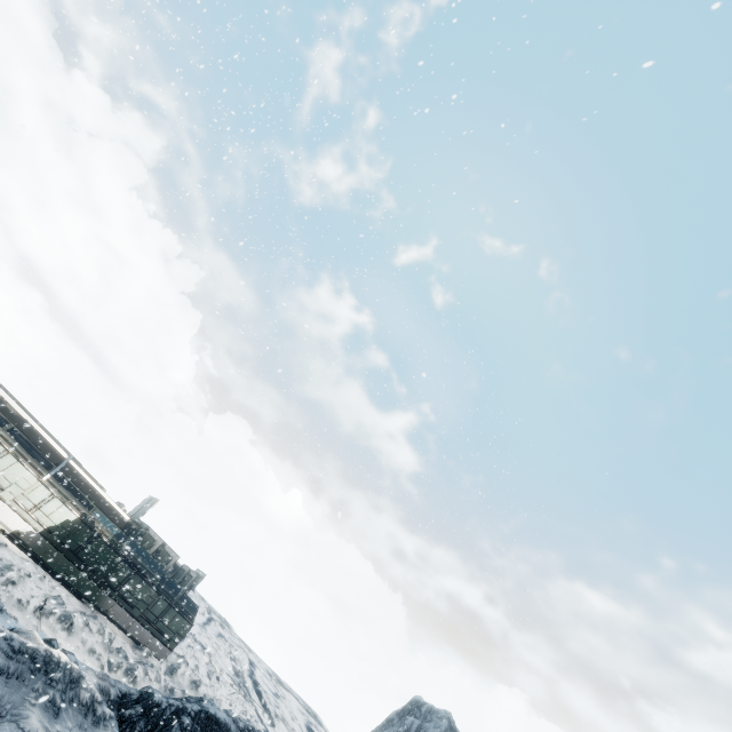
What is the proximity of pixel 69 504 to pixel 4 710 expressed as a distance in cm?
1736

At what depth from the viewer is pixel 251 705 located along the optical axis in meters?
35.4

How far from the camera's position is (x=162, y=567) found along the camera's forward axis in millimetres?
25828

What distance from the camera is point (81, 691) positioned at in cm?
1158

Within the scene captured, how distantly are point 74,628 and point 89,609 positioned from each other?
521 cm

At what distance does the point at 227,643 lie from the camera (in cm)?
4428

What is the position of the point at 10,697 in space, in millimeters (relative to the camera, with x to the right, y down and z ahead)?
(-8915, 8312, 9188)

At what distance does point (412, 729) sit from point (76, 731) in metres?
29.0

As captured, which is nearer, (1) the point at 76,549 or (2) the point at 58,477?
(1) the point at 76,549

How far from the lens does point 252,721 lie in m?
32.7

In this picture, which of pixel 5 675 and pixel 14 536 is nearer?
pixel 5 675

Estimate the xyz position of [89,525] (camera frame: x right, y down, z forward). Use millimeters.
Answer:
(-17570, 10149, 23281)

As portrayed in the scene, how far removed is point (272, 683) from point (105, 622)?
3779cm

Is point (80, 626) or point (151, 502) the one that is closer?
point (80, 626)

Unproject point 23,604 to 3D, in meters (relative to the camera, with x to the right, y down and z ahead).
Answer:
(-15.63, 10.88, 16.70)

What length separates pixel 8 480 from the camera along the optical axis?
2119 cm

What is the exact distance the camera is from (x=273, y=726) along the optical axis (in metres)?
36.5

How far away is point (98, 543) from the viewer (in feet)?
76.9

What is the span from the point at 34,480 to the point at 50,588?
6154 millimetres

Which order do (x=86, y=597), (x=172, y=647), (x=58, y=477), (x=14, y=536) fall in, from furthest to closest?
1. (x=58, y=477)
2. (x=172, y=647)
3. (x=86, y=597)
4. (x=14, y=536)

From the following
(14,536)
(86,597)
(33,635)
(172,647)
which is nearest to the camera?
(33,635)

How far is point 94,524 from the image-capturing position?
2378 centimetres

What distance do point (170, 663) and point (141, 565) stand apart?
8.44 m
